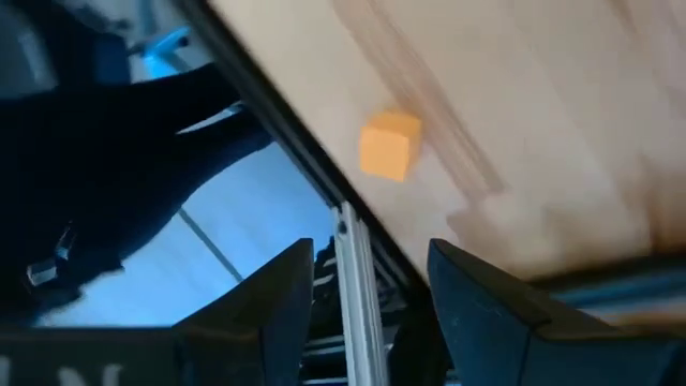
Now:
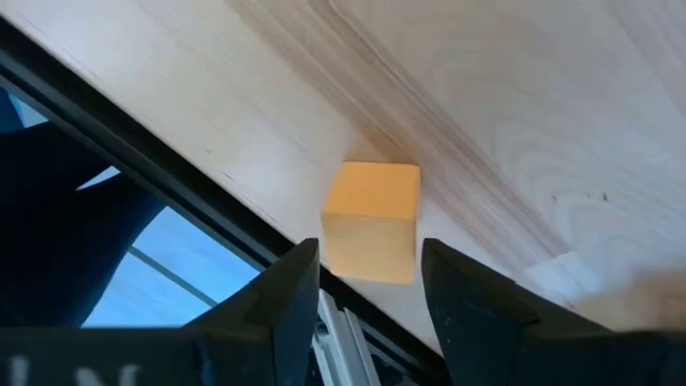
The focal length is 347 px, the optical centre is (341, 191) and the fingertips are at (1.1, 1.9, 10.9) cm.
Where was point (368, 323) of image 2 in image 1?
[374, 235]
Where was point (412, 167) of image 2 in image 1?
[419, 120]
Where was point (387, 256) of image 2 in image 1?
[392, 158]
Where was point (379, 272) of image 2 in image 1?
[386, 171]
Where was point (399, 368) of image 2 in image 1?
[391, 282]
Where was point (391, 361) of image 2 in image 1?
[386, 273]
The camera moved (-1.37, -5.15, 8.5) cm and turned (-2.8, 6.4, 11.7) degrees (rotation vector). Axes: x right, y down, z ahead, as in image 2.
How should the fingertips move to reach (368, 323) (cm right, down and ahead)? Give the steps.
In image 1: (374, 235)
Lens distortion: small
Corrected for the turn = (374, 235) rotated by (2.8, -6.4, -11.7) degrees = (342, 214)
Disparity in y = 214 − 323 = -109 px
Pixels from centre = 214 − 191 = 23 px
Depth = (focal length × move down − pixels from centre × move ahead) ÷ disparity = (347 × (-5.15) − 23 × 8.5) ÷ (-109) = (-1787.05 − 195.5) ÷ (-109) = -1982.55 ÷ (-109) = 18.2 cm
Right of the camera = (x − centre x) × depth ÷ focal length = (368 − 341) × 18.2 ÷ 347 = 1.4 cm
Down from the camera = (y − centre y) × depth ÷ focal length = (323 − 191) × 18.2 ÷ 347 = 6.9 cm
From the fingertips = (right, down, depth) − fingertips = (1.4, 6.9, 18.2) − (1.1, 1.9, 10.9) = (0.3, 5.0, 7.3) cm
If I closed now, would that point be between the fingertips? no
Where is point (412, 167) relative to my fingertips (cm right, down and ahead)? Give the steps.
In image 1: (419, 120)
Lens distortion: small
Corrected for the turn = (419, 120) rotated by (2.8, -6.4, -11.7) degrees = (363, 93)
Disparity in y = 93 − 167 = -74 px
Pixels from centre = 93 − 191 = -98 px
Depth = (focal length × move down − pixels from centre × move ahead) ÷ disparity = (347 × (-5.15) − (-98) × 8.5) ÷ (-74) = (-1787.05 − (-833)) ÷ (-74) = -954.05 ÷ (-74) = 12.9 cm
Right of the camera = (x − centre x) × depth ÷ focal length = (412 − 341) × 12.9 ÷ 347 = 2.6 cm
Down from the camera = (y − centre y) × depth ÷ focal length = (167 − 191) × 12.9 ÷ 347 = -0.9 cm
From the fingertips = (right, down, depth) − fingertips = (2.6, -0.9, 12.9) − (1.1, 1.9, 10.9) = (1.5, -2.8, 2.0) cm
If I closed now, would that point be between the fingertips? no
